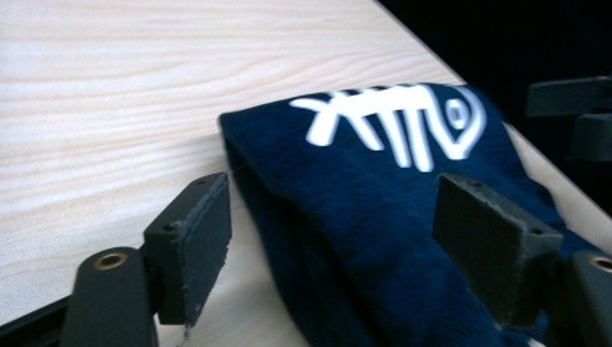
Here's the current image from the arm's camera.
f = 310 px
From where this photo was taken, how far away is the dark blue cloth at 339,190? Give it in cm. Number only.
11.8
